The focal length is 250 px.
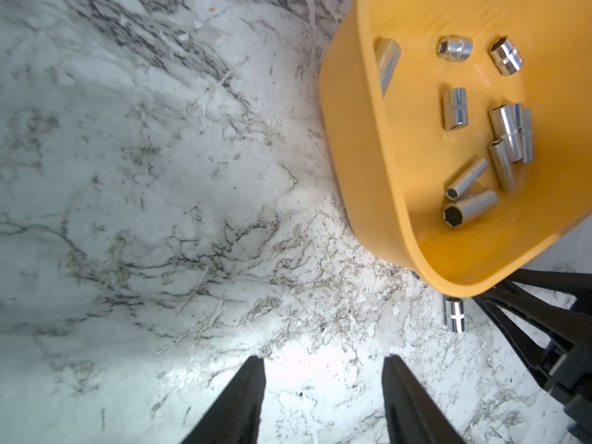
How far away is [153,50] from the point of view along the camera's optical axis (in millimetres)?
125

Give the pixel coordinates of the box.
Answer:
(360, 154)

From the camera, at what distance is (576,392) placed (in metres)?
0.137

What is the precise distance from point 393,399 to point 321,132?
13.3 centimetres

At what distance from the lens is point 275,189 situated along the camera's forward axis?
145 mm

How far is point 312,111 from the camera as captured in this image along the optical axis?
15.3 cm

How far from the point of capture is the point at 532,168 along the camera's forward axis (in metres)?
0.223

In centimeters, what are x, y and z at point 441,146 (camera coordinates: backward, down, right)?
(-18.9, -5.7, 11.7)

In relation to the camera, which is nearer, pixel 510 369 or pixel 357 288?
pixel 357 288

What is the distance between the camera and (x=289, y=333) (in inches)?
5.87

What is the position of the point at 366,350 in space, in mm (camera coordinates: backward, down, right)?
(-168, 85, 50)

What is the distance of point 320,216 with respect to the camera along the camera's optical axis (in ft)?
0.511

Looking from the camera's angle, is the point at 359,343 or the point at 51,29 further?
the point at 359,343

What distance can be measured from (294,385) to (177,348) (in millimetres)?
71

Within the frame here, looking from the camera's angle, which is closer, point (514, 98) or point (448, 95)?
point (448, 95)

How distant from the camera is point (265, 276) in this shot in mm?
144

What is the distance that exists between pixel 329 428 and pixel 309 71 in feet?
0.698

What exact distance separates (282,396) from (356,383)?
0.053 metres
